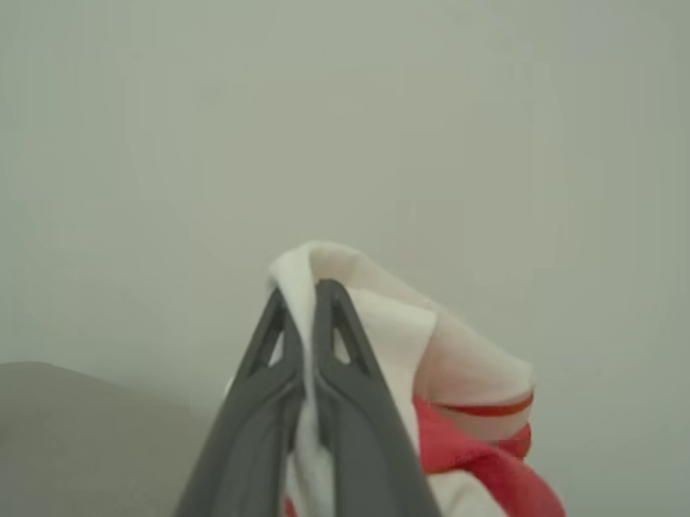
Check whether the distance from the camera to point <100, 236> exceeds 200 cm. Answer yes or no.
No.
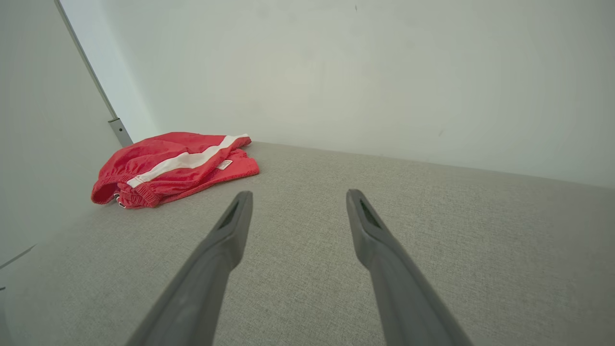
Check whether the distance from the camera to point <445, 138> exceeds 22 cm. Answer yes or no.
Yes.
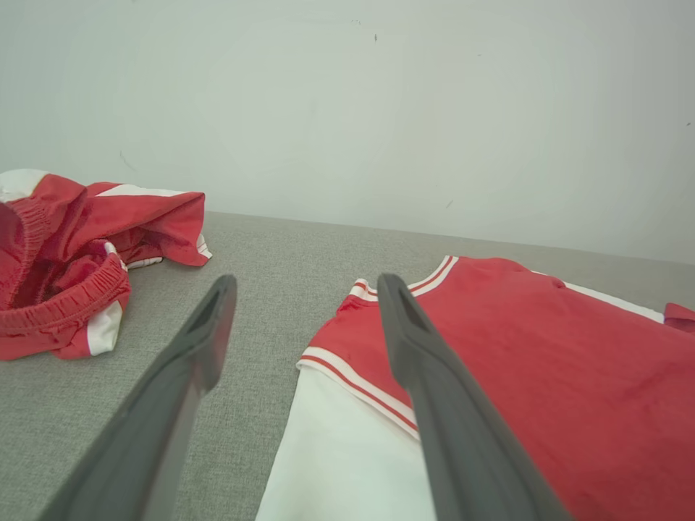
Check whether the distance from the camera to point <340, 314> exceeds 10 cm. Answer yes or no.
Yes.
